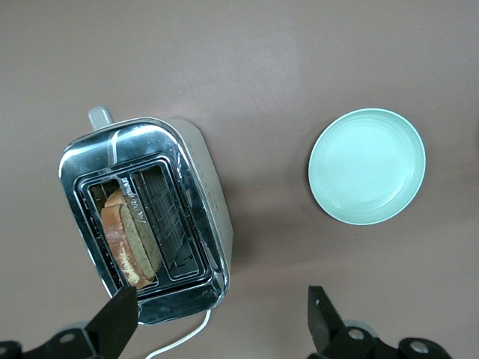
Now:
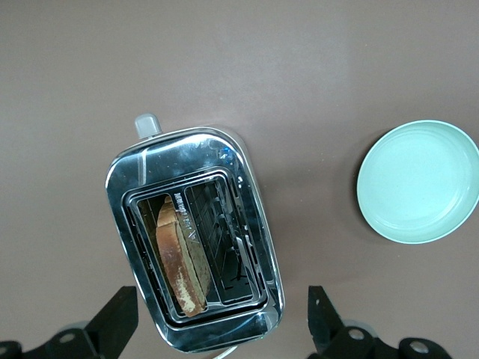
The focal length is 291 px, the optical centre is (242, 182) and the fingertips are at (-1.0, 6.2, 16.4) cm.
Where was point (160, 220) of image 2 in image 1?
[108, 202]
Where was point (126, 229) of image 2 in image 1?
[79, 212]
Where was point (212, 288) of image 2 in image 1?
[162, 265]
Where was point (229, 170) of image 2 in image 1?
[169, 156]
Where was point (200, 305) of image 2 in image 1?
[144, 277]
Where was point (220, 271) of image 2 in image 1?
[174, 251]
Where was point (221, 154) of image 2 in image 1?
[161, 141]
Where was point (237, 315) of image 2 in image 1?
[185, 288]
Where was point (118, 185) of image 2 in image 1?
[70, 172]
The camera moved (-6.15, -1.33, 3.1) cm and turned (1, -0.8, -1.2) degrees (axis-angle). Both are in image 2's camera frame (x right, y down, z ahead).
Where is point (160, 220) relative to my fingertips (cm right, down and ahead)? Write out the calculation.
Same point in image 1: (108, 202)
Lens distortion: small
Corrected for the turn = (108, 202) rotated by (-1, 0.8, 1.2) degrees = (112, 204)
Parallax in x = 112 - 160 = -48 px
Pixels from centre = 112 - 242 = -130 px
Depth = (focal length * move right - pixels from centre * move ahead) / parallax = (291 * (-6.15) - (-130) * 3.1) / (-48) = (-1789.65 - (-403)) / (-48) = -1386.65 / (-48) = 28.9 cm
Right of the camera = (x - centre x) * depth / focal length = (160 - 242) * 28.9 / 291 = -8.1 cm
Down from the camera = (y - centre y) * depth / focal length = (220 - 182) * 28.9 / 291 = 3.8 cm
Offset = (right, down, depth) - fingertips = (-8.1, 3.8, 28.9) - (-1.0, 6.2, 16.4) = (-7.1, -2.4, 12.5) cm
Would the fingertips close on that exact spot? no
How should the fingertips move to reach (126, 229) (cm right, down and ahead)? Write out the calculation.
Same point in image 1: (79, 212)
Lens distortion: small
Corrected for the turn = (79, 212) rotated by (-1, 0.8, 1.2) degrees = (83, 214)
Parallax in x = 83 - 126 = -43 px
Pixels from centre = 83 - 242 = -159 px
Depth = (focal length * move right - pixels from centre * move ahead) / parallax = (291 * (-6.15) - (-159) * 3.1) / (-43) = (-1789.65 - (-492.9)) / (-43) = -1296.75 / (-43) = 30.2 cm
Right of the camera = (x - centre x) * depth / focal length = (126 - 242) * 30.2 / 291 = -12.0 cm
Down from the camera = (y - centre y) * depth / focal length = (229 - 182) * 30.2 / 291 = 4.9 cm
Offset = (right, down, depth) - fingertips = (-12.0, 4.9, 30.2) - (-1.0, 6.2, 16.4) = (-11.0, -1.3, 13.8) cm
Would the fingertips close on that exact spot? no
